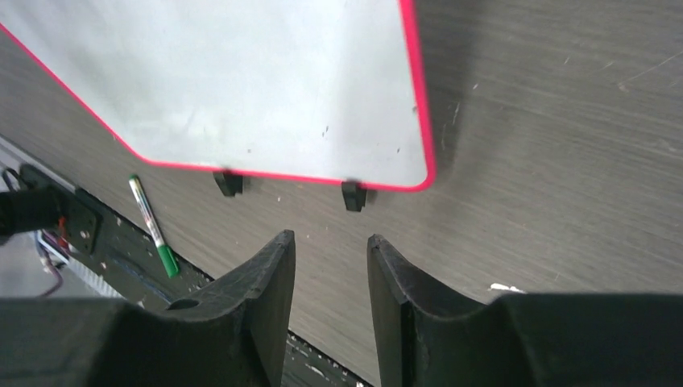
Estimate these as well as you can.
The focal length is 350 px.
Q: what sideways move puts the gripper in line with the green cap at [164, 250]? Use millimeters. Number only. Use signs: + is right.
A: -212
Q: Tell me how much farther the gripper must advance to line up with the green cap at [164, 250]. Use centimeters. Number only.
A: 14.7
